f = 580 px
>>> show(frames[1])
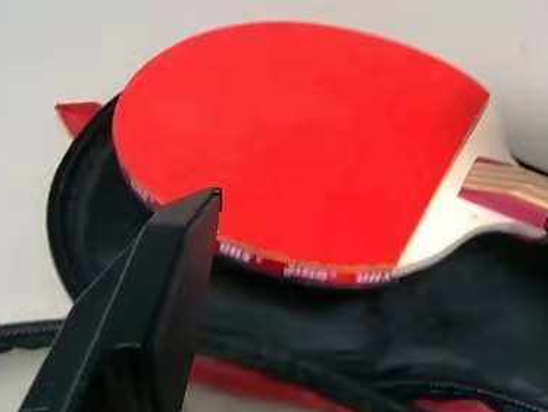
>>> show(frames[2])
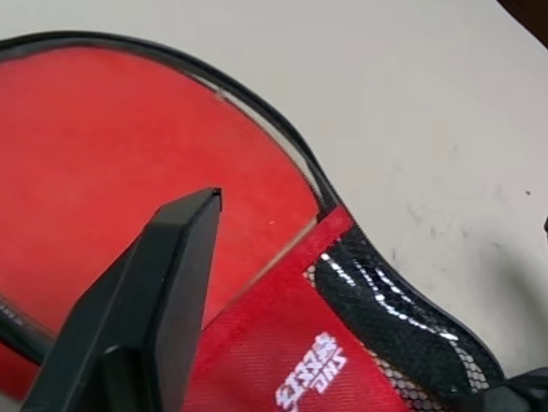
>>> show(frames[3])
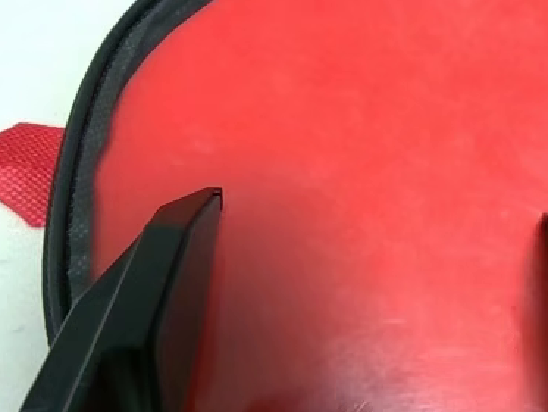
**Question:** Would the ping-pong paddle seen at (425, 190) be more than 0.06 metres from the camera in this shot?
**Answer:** yes

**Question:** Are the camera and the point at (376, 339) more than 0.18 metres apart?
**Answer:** no

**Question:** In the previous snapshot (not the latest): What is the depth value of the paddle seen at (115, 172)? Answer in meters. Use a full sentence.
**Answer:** The camera depth at the paddle seen at (115, 172) is 0.266 metres.

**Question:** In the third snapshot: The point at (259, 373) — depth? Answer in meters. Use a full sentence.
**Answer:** From the lens, the point at (259, 373) is about 0.120 metres away.

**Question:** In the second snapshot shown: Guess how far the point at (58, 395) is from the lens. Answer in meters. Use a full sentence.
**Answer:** Seen from the camera, the point at (58, 395) lies at a depth of 0.074 metres.

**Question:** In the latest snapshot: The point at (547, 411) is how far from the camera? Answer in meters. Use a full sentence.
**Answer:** The distance between the lens and the point at (547, 411) is 0.114 metres.

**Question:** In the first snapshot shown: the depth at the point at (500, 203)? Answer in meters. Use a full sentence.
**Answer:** The point at (500, 203) lies at roughly 0.213 metres from the camera.

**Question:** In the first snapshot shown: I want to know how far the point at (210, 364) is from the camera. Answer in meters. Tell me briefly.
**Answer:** The point at (210, 364) is at a depth of 0.208 metres.

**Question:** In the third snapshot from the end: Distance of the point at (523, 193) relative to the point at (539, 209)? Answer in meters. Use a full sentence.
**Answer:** The actual distance between the point at (539, 209) and the point at (523, 193) is close to 0.008 metres.

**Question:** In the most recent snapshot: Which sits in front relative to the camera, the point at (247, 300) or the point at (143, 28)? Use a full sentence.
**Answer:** Measured from the camera, the closer of the point at (247, 300) and the point at (143, 28) is the point at (247, 300).

